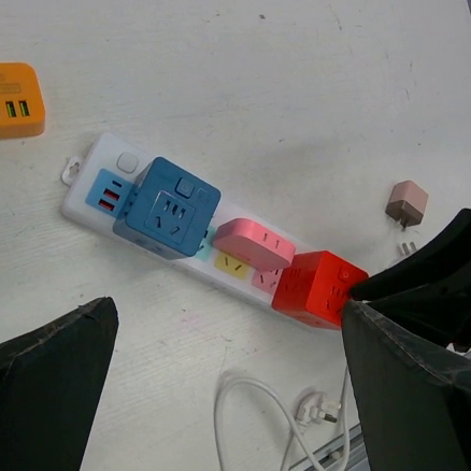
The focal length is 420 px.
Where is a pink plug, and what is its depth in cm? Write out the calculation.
Location: (244, 239)
Edge pixels: (220, 226), (289, 262)
Apparent size = √((289 - 220)² + (262 - 226)²) = 78 px
Actual size ≈ 6.9 cm
Depth = focal length × actual size / apparent size = 420 × 6.9 / 78 = 37.2 cm
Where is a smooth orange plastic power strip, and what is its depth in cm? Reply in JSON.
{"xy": [5, 88], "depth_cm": 32.4}
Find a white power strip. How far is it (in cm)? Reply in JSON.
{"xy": [113, 155], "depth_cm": 36.0}
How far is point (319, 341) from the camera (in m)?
0.479
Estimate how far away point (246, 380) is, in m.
0.429
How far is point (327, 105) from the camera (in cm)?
50.6
